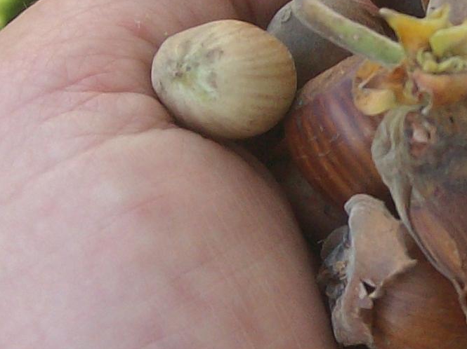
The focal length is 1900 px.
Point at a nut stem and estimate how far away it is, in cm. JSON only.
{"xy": [345, 31], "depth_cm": 21.9}
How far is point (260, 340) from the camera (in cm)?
24.5
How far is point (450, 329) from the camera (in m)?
0.239
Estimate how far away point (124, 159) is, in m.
0.250
